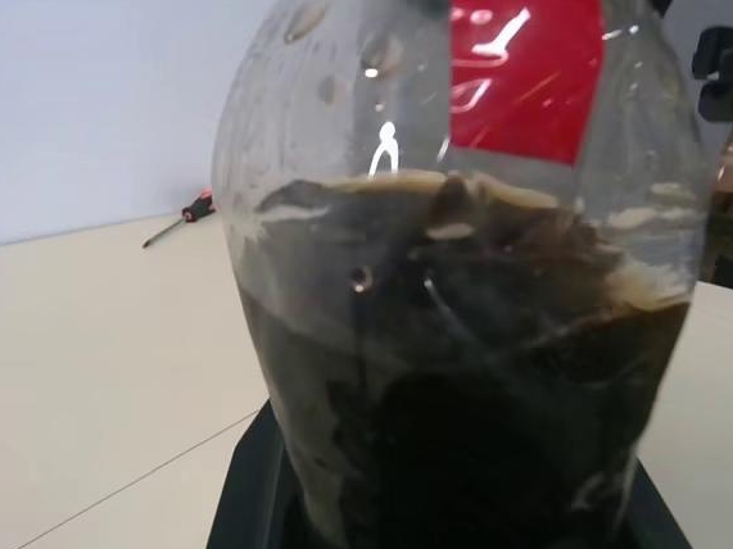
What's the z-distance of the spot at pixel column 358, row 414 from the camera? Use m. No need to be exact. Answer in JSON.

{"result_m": 0.07}

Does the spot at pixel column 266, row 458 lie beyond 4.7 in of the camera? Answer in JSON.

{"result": false}

